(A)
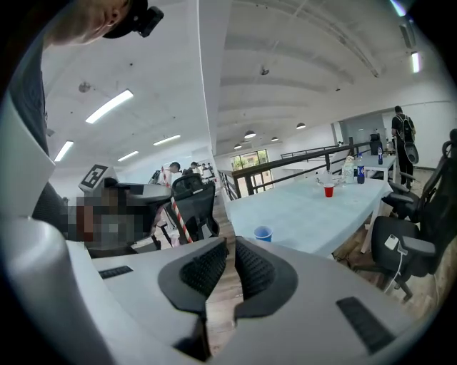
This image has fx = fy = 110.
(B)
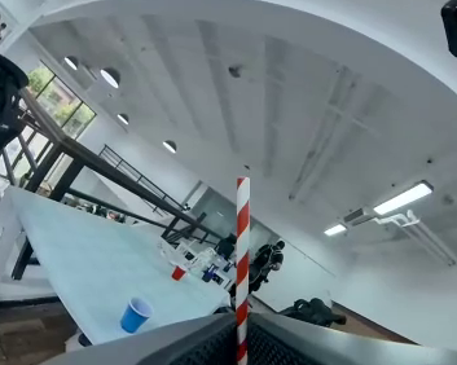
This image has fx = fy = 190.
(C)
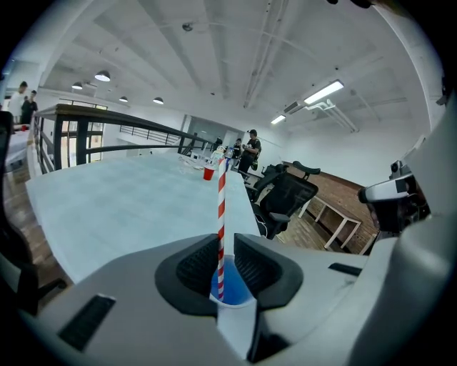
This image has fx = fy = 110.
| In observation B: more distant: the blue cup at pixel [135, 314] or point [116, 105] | point [116, 105] |
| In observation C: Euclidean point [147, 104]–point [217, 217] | 761.0 centimeters |
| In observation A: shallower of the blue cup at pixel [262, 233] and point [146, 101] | the blue cup at pixel [262, 233] |
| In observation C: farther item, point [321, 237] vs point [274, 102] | point [274, 102] |
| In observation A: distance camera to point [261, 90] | 331.1 centimeters |
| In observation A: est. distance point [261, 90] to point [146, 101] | 400.7 centimeters |
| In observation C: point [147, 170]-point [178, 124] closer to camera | point [147, 170] |
